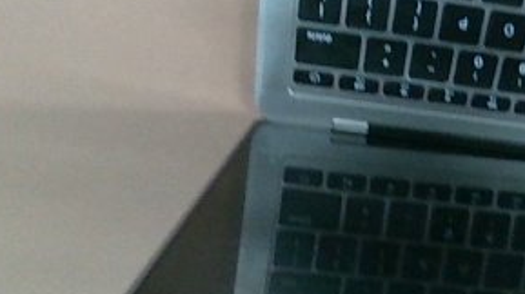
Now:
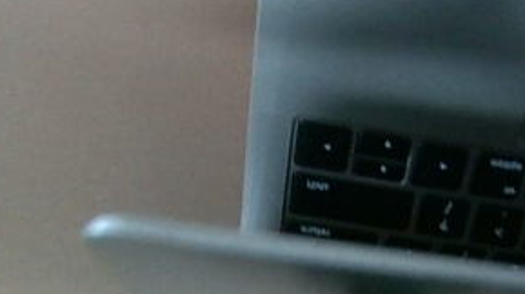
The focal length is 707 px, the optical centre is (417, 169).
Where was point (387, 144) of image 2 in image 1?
out of view
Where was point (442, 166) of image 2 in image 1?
out of view
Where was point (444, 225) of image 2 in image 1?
out of view
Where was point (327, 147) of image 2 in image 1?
out of view
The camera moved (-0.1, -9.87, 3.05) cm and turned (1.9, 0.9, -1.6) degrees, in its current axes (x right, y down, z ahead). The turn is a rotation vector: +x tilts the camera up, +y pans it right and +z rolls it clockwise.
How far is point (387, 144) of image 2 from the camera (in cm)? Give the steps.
Match in image 1: out of view, so can't triangulate
Depth ≈ 22.3 cm
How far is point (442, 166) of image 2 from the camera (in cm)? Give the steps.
Match in image 1: out of view, so can't triangulate
Depth ≈ 22.7 cm
